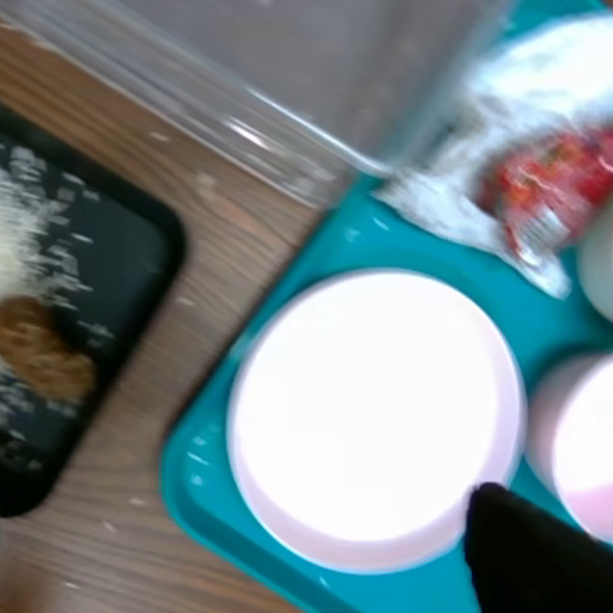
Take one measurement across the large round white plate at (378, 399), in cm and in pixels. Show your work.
Real span ≈ 18.9 cm
Opposite edges: (273, 536), (475, 303)
Span in pixels = √((475 - 273)² + (536 - 303)²) = 308 px
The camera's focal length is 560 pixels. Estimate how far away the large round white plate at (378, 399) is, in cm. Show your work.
Depth = focal length · real span / span in pixels = 560 · 18.9 / 308 = 34.4 cm
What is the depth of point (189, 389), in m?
0.338
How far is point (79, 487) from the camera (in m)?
0.333
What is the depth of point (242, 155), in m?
0.328
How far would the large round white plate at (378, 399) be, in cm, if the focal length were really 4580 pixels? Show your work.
Depth = focal length · real span / span in pixels = 4580 · 18.9 / 308 = 281.0 cm
